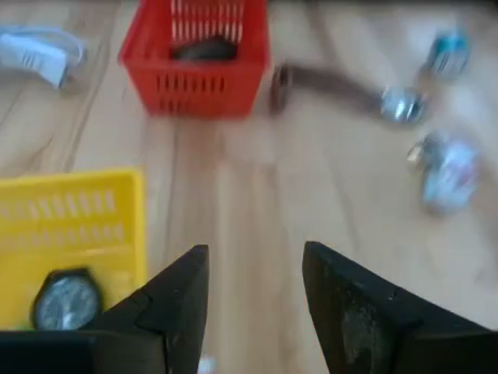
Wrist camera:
Along the hand's own axes, what displacement gets it to the watch near column 66, row 298? Answer in mm.
left by 94 mm, down by 55 mm, forward by 56 mm
